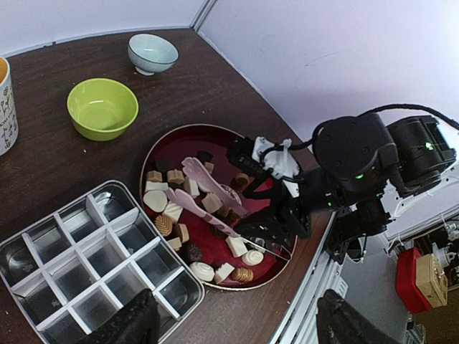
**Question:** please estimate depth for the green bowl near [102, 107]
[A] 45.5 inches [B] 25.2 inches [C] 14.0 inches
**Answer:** C

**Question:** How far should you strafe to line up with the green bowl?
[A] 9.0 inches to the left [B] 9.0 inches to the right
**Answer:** A

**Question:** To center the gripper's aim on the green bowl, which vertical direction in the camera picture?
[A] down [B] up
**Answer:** B

